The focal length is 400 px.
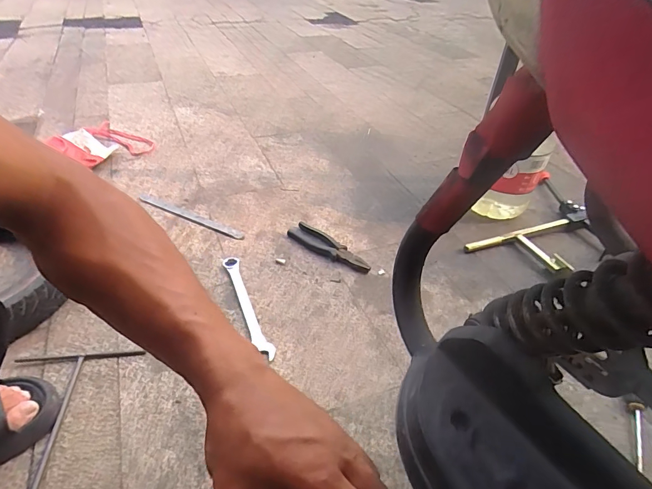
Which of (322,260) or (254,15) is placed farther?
(254,15)

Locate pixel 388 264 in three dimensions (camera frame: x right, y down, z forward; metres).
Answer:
(0.127, 0.040, 0.805)

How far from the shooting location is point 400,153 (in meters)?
1.20

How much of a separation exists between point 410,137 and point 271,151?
472mm

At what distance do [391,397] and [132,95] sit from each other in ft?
4.21

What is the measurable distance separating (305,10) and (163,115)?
5.758 ft

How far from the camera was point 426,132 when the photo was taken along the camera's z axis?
1320 mm

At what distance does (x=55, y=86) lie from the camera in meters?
1.35

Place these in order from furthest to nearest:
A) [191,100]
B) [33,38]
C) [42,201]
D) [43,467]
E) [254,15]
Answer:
[254,15] → [33,38] → [191,100] → [43,467] → [42,201]

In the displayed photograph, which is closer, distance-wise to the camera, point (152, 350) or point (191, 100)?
point (152, 350)

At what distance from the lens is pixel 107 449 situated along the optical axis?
0.51 m

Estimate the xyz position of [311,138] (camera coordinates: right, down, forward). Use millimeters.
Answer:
(-46, -331, 1233)

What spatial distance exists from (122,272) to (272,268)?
1.664ft

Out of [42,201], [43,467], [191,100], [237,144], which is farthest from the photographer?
[191,100]

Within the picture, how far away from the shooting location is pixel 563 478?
8.21 inches

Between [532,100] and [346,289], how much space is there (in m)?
0.58

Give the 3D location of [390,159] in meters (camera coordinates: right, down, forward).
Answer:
(0.188, -0.250, 1.162)

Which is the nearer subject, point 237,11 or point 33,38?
point 33,38

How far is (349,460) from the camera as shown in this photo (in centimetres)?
23.8

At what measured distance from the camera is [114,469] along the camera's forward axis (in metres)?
0.49

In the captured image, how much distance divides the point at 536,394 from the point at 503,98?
162 millimetres

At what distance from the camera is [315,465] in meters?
0.22

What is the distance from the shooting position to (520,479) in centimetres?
20.9
